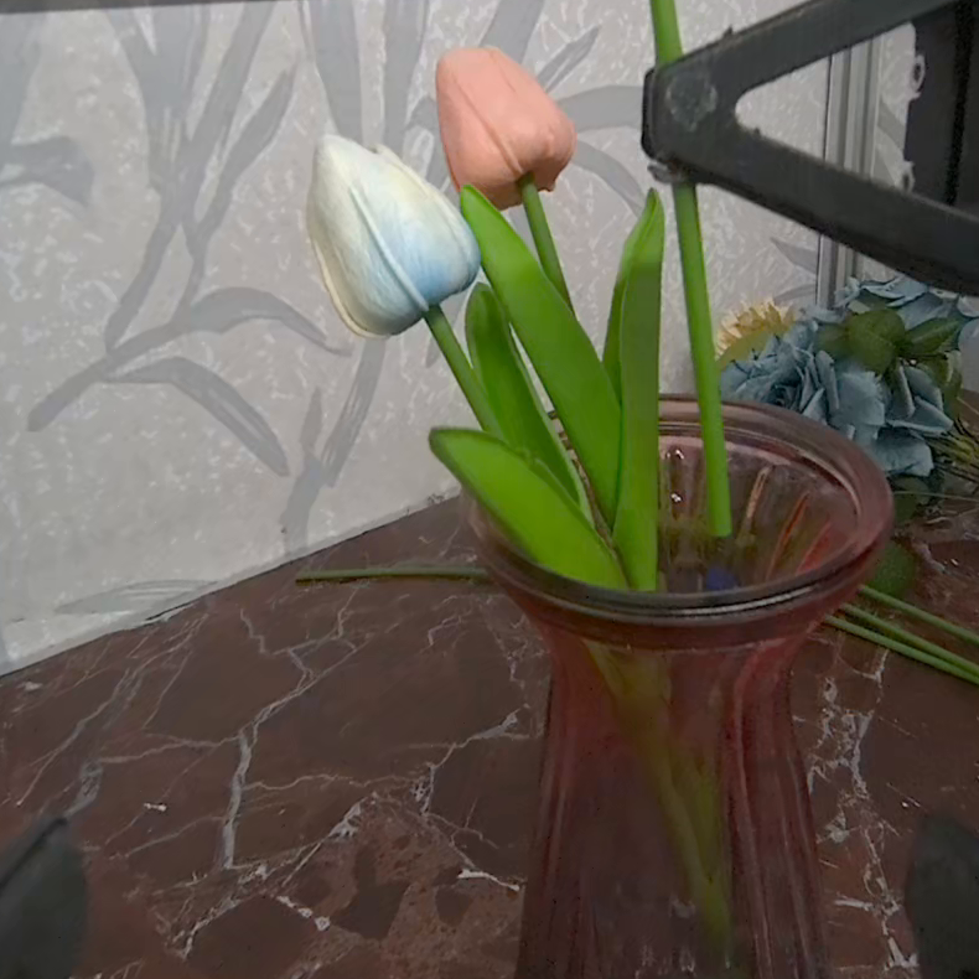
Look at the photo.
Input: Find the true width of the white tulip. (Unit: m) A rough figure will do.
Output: 0.03
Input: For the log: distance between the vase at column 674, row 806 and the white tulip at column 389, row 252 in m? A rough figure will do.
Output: 0.14
